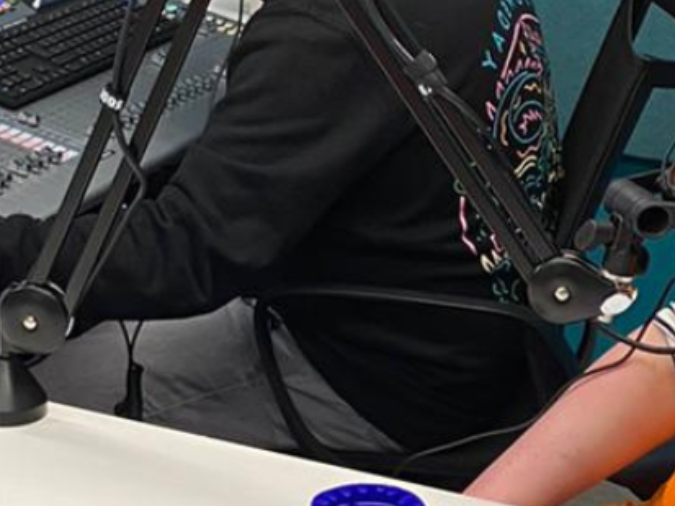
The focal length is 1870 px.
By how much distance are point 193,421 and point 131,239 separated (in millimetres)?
278

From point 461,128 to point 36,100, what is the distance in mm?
860

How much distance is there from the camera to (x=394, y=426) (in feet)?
6.40

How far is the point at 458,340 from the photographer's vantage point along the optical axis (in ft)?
6.27

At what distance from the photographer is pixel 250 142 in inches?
68.5

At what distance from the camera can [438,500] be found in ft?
4.46

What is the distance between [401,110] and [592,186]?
0.23 meters

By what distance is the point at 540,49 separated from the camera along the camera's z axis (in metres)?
1.95

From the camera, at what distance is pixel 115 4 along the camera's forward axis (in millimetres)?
2361

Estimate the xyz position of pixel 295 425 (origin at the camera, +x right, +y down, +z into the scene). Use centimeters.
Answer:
(-4, 17, 183)

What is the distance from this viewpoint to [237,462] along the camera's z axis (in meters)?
1.39

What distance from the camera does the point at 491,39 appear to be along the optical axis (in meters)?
1.84

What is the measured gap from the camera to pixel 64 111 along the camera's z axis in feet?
6.64

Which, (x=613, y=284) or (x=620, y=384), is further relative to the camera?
(x=620, y=384)

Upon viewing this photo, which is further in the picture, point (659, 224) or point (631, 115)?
point (631, 115)

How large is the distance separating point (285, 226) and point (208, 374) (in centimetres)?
30

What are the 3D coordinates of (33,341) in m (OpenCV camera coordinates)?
(-0.23, 0.07, 1.42)

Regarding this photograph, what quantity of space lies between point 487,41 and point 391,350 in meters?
0.32

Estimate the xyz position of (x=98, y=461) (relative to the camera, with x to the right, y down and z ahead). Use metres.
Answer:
(-0.18, 0.15, 1.38)

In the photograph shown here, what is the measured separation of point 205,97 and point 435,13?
0.44 metres
